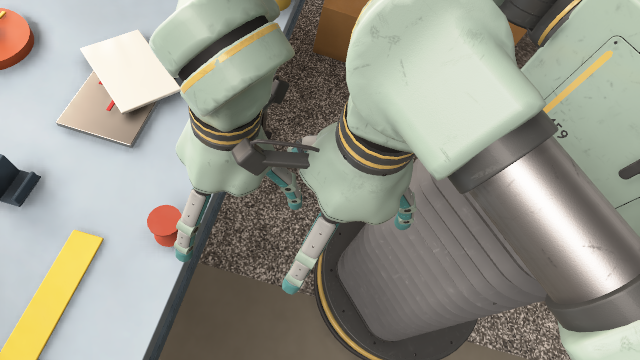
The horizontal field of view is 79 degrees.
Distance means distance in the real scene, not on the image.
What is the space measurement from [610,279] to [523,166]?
0.059m

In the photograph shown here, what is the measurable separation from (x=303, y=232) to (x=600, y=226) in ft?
4.563

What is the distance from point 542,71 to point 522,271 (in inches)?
10.87

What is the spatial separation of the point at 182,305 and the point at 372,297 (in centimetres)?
68.3

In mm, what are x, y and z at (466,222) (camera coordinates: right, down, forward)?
(224, 65, 594)

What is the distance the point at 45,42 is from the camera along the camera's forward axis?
788 mm

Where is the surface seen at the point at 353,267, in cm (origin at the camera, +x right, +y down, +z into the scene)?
(9.3, 24.3, 108.0)

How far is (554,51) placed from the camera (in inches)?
19.30

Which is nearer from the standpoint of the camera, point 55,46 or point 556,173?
point 556,173

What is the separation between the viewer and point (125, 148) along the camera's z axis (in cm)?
71.6

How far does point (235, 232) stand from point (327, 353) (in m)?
0.548

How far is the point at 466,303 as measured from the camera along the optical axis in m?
0.700

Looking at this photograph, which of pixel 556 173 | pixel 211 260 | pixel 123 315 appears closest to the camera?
pixel 556 173

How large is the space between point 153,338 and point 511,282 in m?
0.545

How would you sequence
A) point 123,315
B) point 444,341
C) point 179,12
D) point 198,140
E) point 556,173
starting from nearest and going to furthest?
point 556,173
point 179,12
point 198,140
point 123,315
point 444,341

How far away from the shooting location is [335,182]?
0.292 metres

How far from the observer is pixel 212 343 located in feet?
4.248

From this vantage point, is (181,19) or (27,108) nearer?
(181,19)

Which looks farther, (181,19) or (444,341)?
(444,341)

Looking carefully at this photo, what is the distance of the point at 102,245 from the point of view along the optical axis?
63.2 centimetres

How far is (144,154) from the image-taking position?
718mm

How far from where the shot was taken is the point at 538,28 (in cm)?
52.4

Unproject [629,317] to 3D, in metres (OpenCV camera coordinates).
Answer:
(0.127, 0.057, 0.160)
